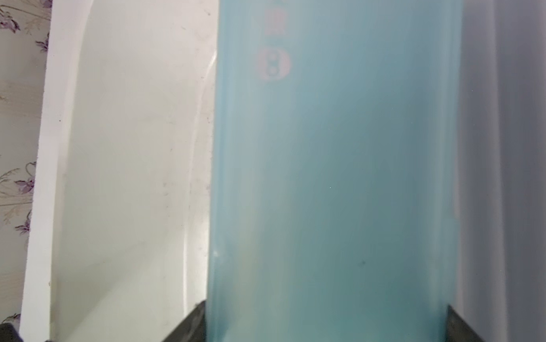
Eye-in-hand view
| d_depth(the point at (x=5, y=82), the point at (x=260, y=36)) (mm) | 312 |
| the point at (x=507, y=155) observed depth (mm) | 97 |
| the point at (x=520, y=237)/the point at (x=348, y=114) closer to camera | point at (x=348, y=114) |
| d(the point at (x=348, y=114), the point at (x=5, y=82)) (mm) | 481 |
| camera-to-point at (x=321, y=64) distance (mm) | 76 |
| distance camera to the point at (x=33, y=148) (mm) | 423 |
